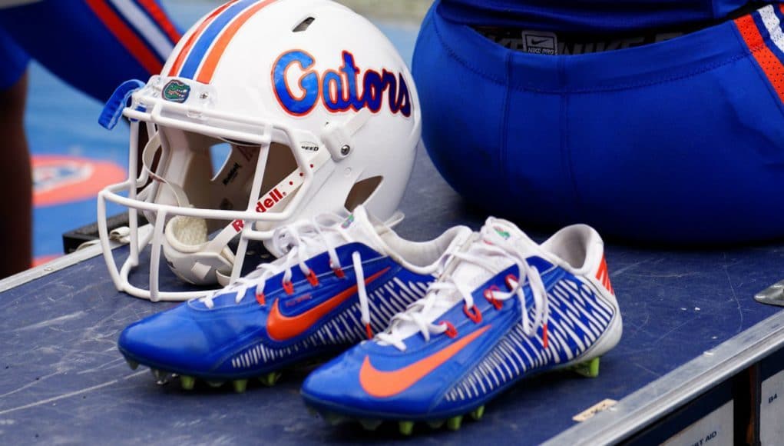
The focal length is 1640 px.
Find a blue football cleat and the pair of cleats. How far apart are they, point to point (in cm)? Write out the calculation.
Blue football cleat: pixel (291, 304), depth ~ 123.1 cm
Pair of cleats: pixel (394, 321), depth ~ 117.6 cm
Gap in the image plane ~ 7.8 cm
Depth gap = 123.1 - 117.6 = 5.5 cm
Straight-line distance = sqrt(gap in the image plane**2 + depth gap**2) = sqrt(7.8**2 + 5.5**2) = 9.5 cm
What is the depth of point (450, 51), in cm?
158.2
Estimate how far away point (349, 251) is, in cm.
123.1
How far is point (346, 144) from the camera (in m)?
1.420
